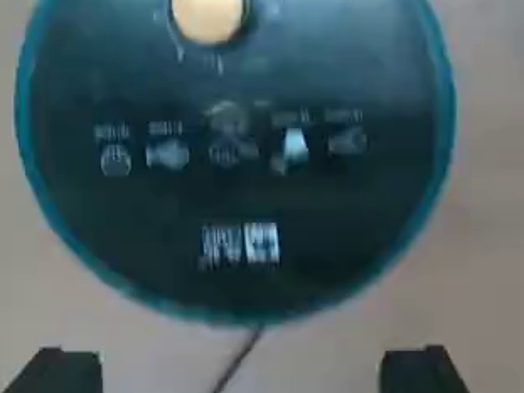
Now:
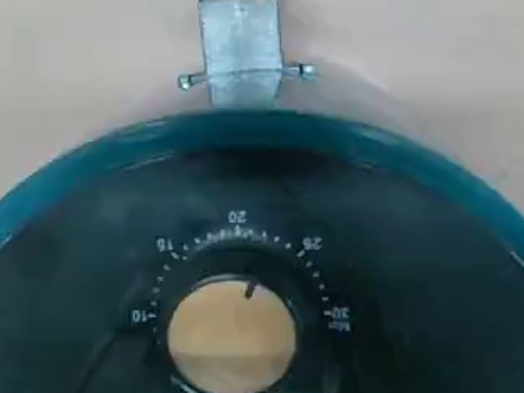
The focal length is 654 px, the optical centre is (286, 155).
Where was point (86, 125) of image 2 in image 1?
hidden
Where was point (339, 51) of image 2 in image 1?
out of view
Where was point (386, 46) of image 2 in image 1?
out of view
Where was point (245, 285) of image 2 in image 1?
out of view
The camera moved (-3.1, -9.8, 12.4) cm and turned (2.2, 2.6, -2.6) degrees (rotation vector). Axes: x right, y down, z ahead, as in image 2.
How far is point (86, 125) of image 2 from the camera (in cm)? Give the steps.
Match in image 1: hidden, so can't triangulate
Estimated depth ~ 42.8 cm
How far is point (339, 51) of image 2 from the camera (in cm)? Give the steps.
Match in image 1: out of view, so can't triangulate
Estimated depth ~ 41.9 cm
